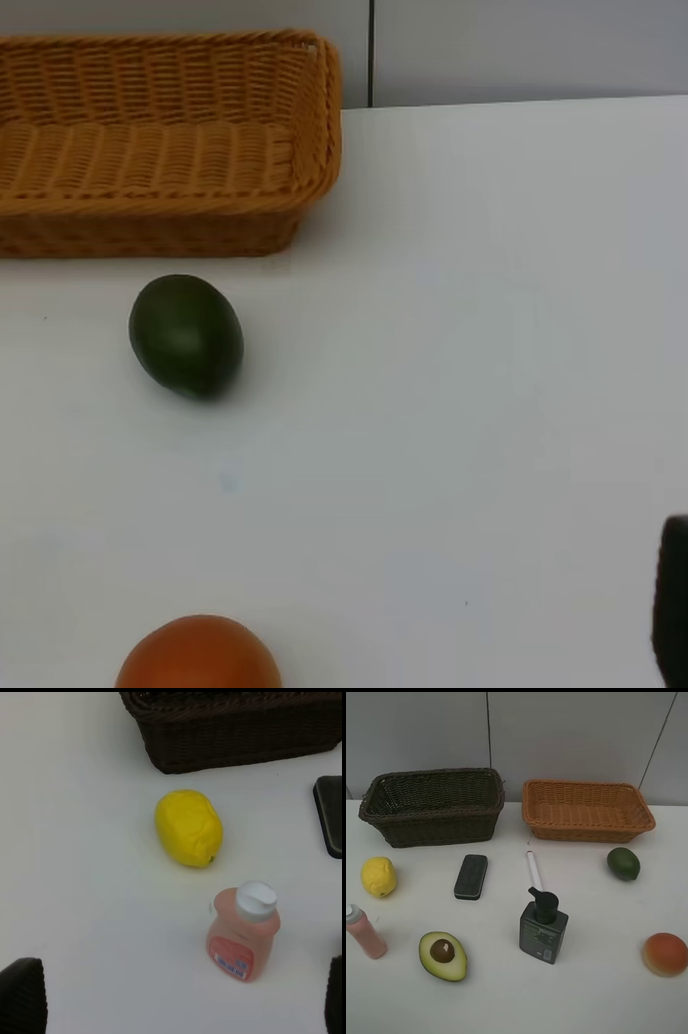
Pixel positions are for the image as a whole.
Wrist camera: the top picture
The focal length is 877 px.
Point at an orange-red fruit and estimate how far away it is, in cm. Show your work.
Position in the image: (200, 659)
Edges: (130, 652), (270, 652)
Span in the image = 270 - 130 = 140 px
True span ≈ 5.6 cm
Depth = focal length · true span / span in the image = 877 · 5.6 / 140 = 35.1 cm
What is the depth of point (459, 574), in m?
0.417
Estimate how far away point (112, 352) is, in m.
0.528
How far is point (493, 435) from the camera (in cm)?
47.0
